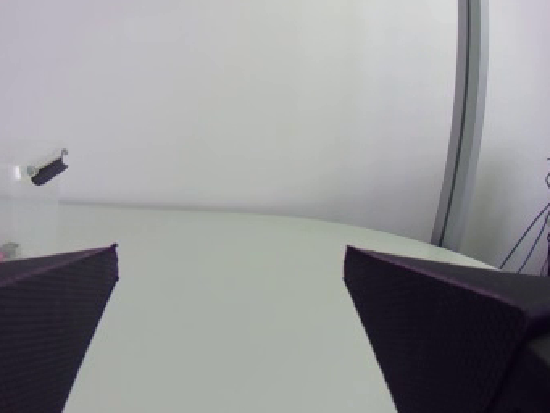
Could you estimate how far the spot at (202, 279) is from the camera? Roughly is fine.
roughly 50 centimetres

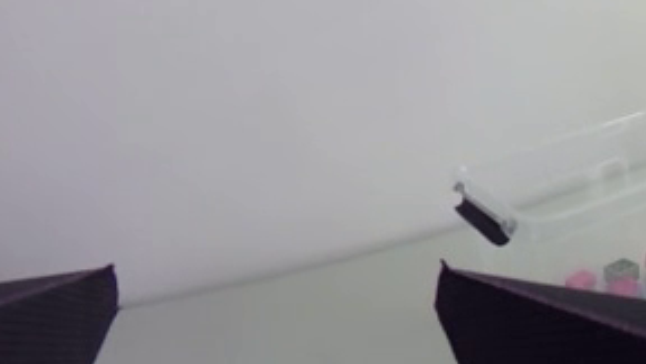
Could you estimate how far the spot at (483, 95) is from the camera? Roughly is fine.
roughly 77 centimetres

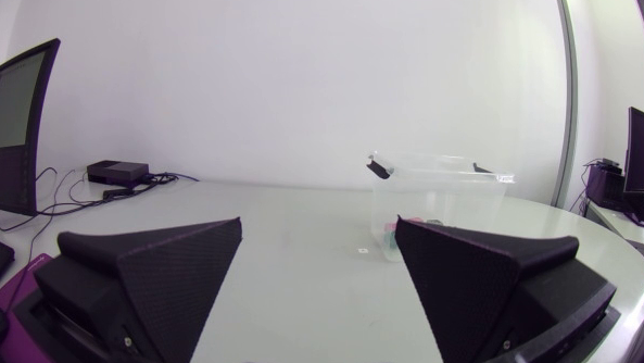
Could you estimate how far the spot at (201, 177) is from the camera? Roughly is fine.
roughly 79 centimetres

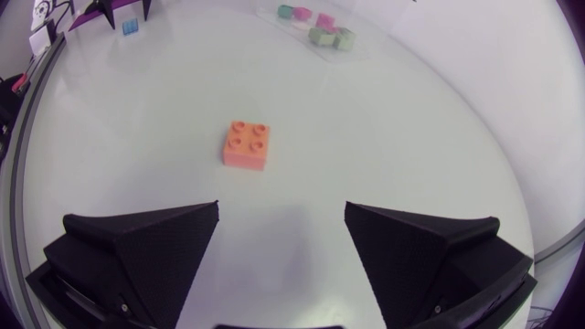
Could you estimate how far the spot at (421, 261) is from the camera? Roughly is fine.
roughly 4 centimetres

